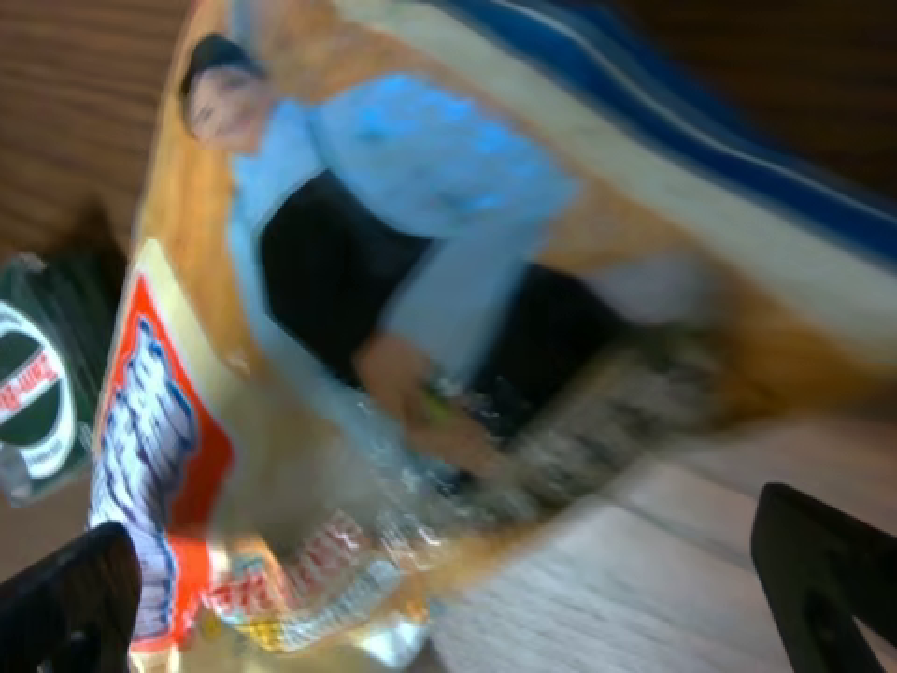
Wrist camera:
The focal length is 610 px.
What advance is still needed to bring the fingertips level with the green packet, in m? No need to be exact.
0.09 metres
In the left-right direction, how far is the green packet from the fingers, in m? No need to be exact.
0.12 metres to the left
